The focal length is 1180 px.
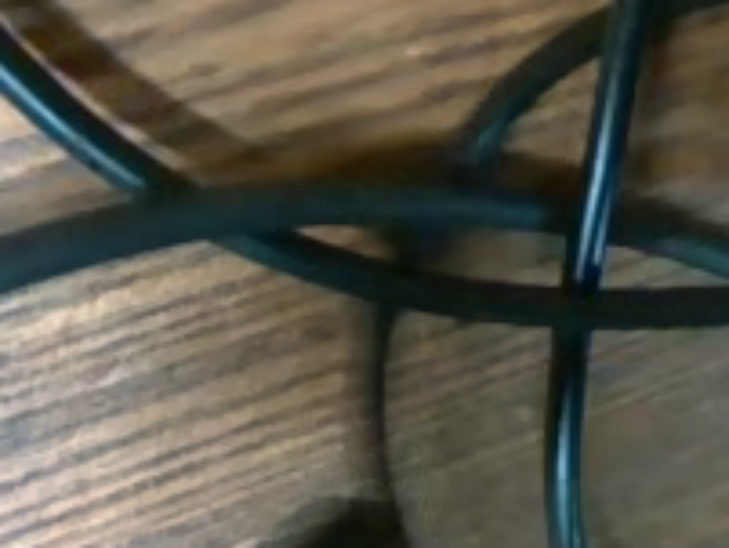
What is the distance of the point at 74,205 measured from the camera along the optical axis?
4.09 inches

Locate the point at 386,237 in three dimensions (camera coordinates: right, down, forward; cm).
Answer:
(0.2, -0.3, 10.9)

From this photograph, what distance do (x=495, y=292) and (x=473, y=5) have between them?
0.085 ft

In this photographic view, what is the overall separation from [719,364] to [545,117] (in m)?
0.033

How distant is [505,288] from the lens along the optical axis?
109 millimetres

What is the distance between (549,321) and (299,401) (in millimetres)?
24

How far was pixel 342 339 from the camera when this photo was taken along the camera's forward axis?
111 mm

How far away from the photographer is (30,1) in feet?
0.320

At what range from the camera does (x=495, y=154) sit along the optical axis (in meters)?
0.107

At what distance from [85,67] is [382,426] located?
0.136 ft

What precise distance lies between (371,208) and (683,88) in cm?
3.1

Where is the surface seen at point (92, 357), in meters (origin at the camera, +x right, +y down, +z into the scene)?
(-0.022, 0.007, 0.109)

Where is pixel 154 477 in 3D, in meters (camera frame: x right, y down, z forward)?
(-0.017, 0.018, 0.113)

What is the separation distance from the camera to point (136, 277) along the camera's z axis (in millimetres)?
107

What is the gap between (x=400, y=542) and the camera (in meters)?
0.120

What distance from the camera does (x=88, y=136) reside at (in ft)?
0.328

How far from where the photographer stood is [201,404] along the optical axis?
0.366ft

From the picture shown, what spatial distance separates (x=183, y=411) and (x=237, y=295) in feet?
0.038
